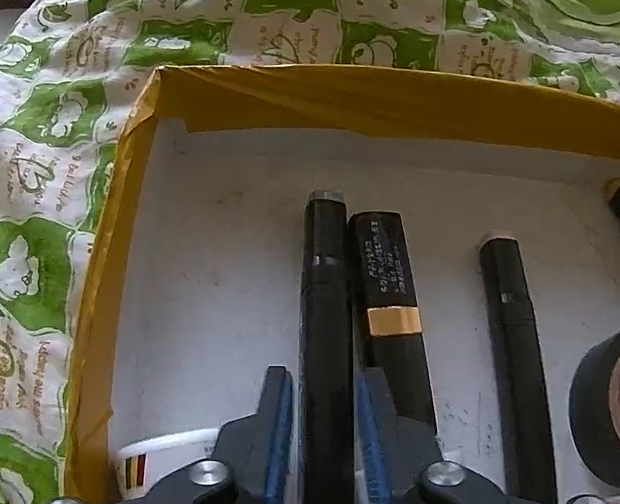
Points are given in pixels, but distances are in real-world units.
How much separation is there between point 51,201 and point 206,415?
9.3cm

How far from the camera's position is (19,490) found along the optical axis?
0.101m

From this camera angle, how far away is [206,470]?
8.0 centimetres

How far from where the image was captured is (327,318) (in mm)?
138

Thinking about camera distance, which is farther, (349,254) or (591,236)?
(591,236)

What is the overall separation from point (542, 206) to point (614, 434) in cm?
9.7

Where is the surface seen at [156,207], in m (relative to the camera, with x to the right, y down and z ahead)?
(-0.049, -0.014, 0.146)

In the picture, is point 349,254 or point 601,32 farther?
point 601,32

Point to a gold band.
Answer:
(395,320)

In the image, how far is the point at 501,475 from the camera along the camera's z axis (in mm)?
132

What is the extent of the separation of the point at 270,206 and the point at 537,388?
110 millimetres

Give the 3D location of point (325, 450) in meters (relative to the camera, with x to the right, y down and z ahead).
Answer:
(0.004, 0.052, 0.117)

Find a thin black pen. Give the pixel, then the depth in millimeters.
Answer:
(516, 343), 144 millimeters

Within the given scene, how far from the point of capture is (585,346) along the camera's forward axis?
15.9 centimetres

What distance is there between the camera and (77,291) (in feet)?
0.464

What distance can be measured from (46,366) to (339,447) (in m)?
0.091

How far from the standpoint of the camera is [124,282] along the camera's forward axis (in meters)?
0.121

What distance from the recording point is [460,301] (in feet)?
0.529
